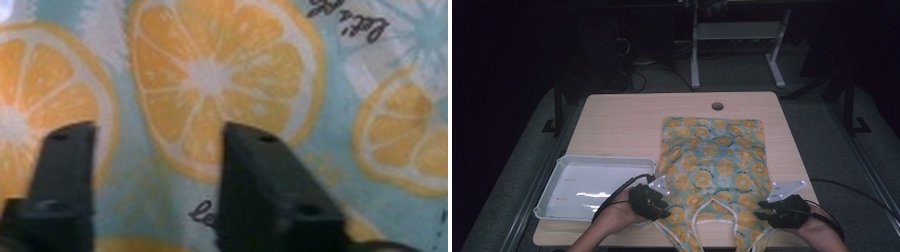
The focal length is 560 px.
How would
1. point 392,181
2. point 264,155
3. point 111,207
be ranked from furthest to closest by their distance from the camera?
1. point 392,181
2. point 111,207
3. point 264,155

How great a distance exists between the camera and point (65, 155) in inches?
3.46

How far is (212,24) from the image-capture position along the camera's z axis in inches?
6.15

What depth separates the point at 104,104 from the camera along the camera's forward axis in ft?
0.448

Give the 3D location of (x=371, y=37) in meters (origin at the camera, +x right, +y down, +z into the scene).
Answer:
(0.039, -0.024, 0.164)

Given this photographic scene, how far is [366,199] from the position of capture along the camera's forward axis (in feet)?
0.481

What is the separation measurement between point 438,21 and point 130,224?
103 mm

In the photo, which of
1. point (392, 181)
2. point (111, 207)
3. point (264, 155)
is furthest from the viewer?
point (392, 181)

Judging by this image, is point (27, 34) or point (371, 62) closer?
point (27, 34)

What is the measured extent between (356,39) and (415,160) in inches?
1.39

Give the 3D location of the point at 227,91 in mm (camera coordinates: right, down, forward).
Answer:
(0, -9, 154)

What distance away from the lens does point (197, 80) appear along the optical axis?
15.2 cm

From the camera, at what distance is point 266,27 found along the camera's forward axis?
15.8 cm

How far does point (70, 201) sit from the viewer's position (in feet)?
0.246

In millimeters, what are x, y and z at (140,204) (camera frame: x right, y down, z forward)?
(-20, 18, 129)

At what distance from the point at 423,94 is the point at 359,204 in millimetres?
38

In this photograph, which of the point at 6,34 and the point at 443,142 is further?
the point at 443,142

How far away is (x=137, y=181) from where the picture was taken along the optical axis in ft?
0.425

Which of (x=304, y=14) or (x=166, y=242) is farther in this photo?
(x=304, y=14)

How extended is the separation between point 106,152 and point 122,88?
21 mm

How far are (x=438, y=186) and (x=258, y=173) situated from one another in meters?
0.088

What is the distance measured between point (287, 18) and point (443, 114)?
0.048m

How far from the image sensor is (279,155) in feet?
0.303
